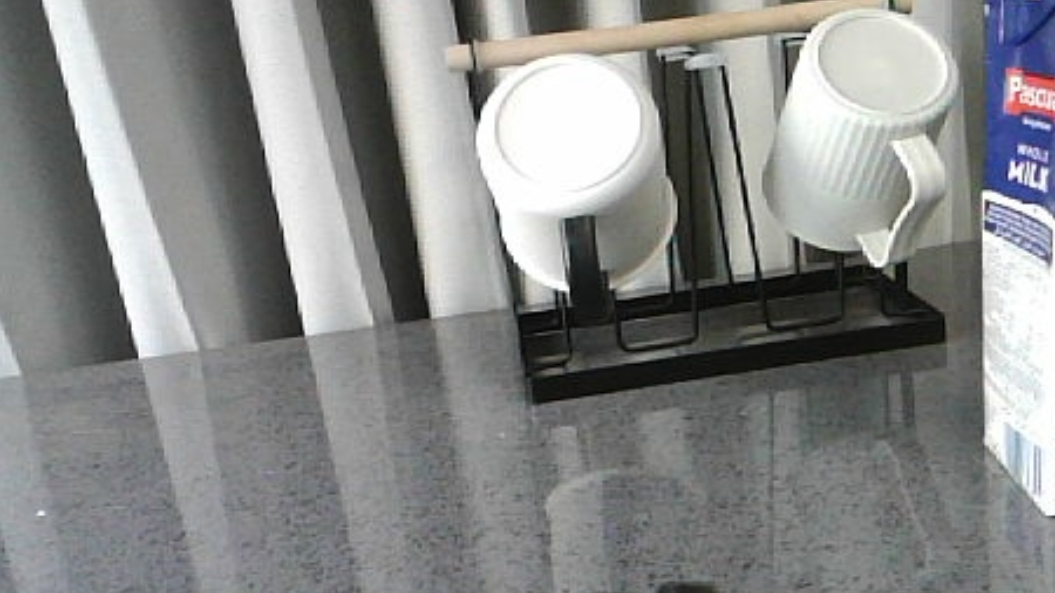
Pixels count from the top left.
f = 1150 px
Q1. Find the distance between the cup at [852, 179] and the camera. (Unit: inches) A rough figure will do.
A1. It's about 22 inches away.

